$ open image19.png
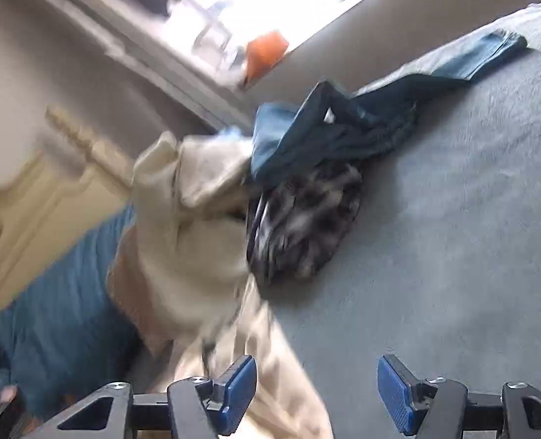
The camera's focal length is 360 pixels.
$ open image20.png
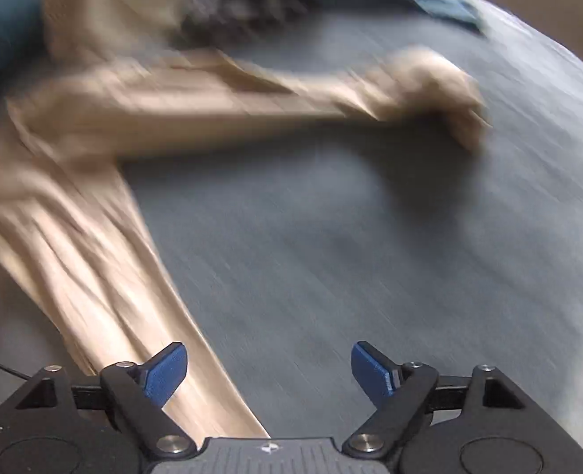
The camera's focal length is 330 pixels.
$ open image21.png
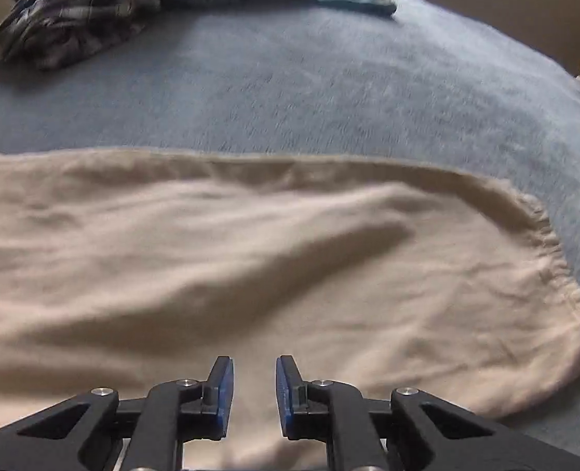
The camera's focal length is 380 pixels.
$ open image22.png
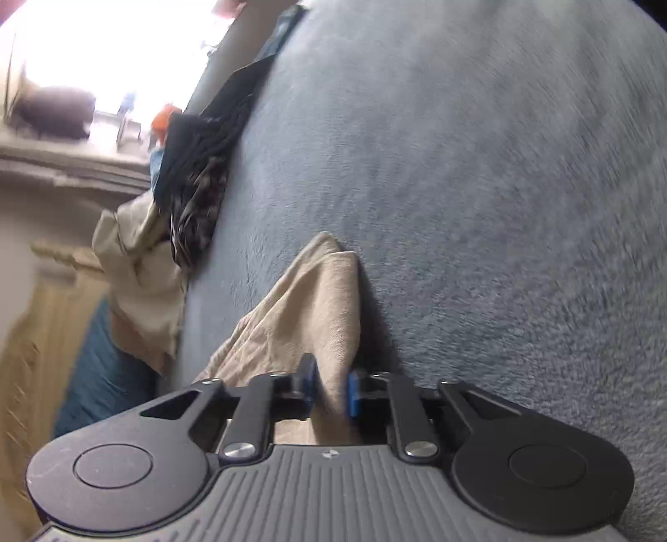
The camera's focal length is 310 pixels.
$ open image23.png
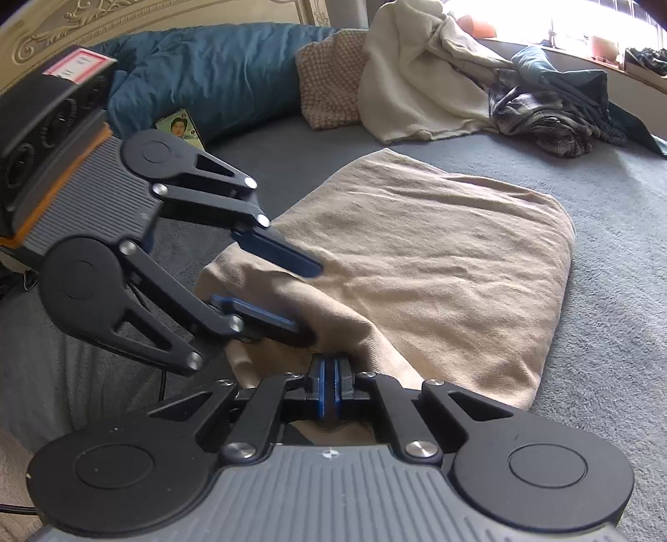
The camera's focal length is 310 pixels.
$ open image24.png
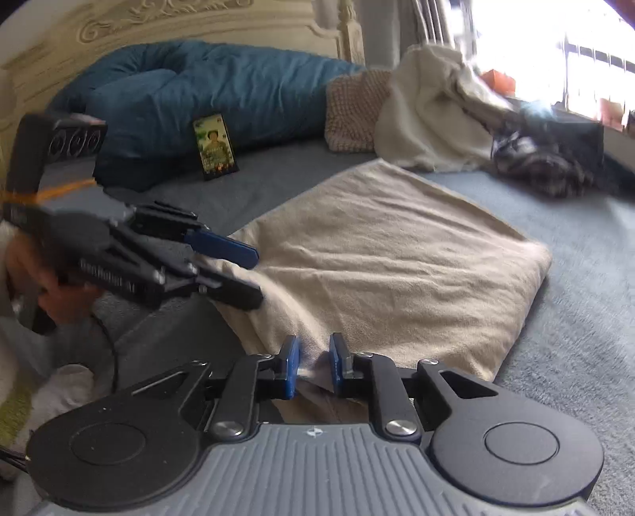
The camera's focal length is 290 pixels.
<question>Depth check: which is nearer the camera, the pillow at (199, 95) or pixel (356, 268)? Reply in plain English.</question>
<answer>Pixel (356, 268), by the look of it.</answer>
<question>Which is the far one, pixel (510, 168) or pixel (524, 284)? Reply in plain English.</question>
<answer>Pixel (510, 168) is the more distant one.</answer>
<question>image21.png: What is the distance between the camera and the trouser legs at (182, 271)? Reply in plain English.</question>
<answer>Around 0.6 feet.</answer>
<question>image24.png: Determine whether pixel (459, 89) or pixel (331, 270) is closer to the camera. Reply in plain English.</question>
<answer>Pixel (331, 270) is closer.</answer>
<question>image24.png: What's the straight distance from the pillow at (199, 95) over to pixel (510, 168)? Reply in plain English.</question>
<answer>My estimate is 2.2 feet.</answer>
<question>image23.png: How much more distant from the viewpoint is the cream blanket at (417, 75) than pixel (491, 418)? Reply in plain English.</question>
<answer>My estimate is 1.4 feet.</answer>
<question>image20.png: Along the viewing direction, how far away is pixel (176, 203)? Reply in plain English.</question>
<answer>Estimated at 1.1 feet.</answer>
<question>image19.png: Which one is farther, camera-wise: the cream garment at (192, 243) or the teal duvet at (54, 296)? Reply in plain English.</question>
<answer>The teal duvet is further.</answer>
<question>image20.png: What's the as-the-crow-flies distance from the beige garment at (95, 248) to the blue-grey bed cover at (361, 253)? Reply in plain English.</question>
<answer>0.9 feet or so.</answer>
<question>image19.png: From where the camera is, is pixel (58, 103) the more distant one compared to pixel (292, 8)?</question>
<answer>no</answer>
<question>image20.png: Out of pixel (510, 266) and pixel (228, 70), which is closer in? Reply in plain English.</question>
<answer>Pixel (510, 266) is closer to the camera.</answer>
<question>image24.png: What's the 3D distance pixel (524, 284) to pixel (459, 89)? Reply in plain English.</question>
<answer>Approximately 1.8 feet.</answer>
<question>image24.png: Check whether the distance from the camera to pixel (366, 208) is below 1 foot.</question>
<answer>yes</answer>
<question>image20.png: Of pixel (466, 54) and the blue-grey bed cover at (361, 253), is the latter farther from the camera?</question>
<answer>no</answer>
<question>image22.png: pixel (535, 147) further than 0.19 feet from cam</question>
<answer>yes</answer>
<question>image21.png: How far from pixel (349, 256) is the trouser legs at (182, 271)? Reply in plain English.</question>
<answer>Approximately 0.3 feet.</answer>
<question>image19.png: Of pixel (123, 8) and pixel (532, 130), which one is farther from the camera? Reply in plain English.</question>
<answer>Pixel (123, 8) is the farther one.</answer>
